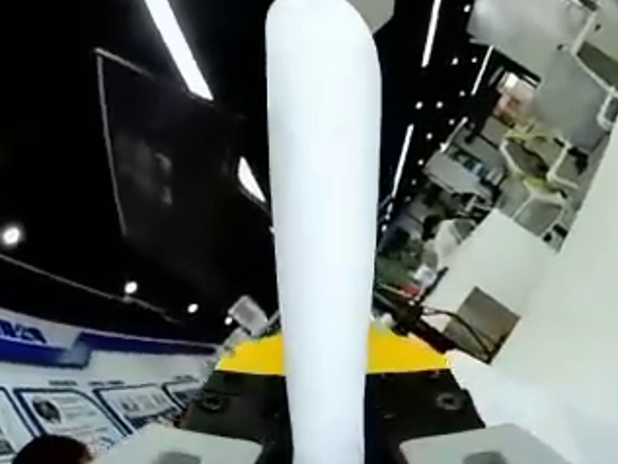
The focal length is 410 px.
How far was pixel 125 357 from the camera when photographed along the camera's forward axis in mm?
3247

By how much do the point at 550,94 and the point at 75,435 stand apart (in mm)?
3225

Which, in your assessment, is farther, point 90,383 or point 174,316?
point 174,316

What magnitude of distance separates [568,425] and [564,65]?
7.010 feet

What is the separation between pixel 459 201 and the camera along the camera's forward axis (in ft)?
17.338

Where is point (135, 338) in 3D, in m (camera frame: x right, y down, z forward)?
(-1.733, 1.140, 3.817)

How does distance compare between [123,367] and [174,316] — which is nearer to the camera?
[123,367]

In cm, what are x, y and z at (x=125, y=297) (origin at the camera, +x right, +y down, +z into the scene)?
(-184.4, 73.1, 386.5)

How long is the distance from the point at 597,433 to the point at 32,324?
3.059m

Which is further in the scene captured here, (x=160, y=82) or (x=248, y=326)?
(x=248, y=326)

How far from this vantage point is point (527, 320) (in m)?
0.458

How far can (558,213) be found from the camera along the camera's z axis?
2.066 m

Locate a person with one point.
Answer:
[47,463]

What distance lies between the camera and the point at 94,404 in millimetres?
2207

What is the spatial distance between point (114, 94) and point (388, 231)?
498.2cm

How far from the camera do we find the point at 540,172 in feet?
6.958

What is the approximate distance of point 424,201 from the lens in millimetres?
5446

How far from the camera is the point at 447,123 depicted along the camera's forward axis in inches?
217.63
